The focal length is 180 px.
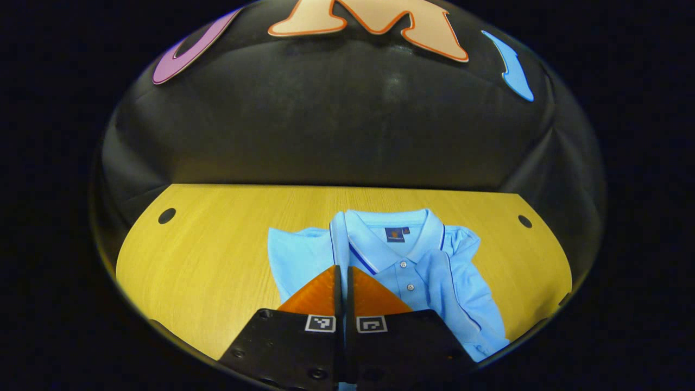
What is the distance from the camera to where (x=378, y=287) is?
0.351ft

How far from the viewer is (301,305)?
3.15 inches

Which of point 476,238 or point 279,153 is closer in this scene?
point 476,238

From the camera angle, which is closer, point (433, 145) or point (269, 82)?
point (269, 82)

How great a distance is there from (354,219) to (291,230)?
3.52 inches

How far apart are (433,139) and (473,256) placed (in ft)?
0.724

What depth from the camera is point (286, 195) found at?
298 mm

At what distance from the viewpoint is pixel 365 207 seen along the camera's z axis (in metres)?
0.282

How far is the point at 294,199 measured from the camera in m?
0.289

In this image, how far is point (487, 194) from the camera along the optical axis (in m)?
0.339

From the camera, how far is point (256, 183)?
1.036 feet

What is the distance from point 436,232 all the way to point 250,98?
354 millimetres

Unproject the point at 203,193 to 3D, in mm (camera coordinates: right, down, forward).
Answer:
(-315, -15, 284)

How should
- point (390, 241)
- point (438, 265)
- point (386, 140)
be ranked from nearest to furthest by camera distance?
point (438, 265) < point (390, 241) < point (386, 140)

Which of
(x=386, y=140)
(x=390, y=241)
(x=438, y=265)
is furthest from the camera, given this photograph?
(x=386, y=140)

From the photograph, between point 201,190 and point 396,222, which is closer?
point 396,222

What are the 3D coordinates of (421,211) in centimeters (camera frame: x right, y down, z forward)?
(11.5, 2.2, 25.2)

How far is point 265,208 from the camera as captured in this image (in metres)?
0.263

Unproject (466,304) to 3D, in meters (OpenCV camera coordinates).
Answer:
(0.129, 0.131, 0.121)

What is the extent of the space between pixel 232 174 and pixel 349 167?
0.776 feet

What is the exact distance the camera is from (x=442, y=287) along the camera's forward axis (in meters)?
0.139

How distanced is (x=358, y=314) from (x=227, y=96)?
33.5cm

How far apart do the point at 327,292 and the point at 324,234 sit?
0.114 metres
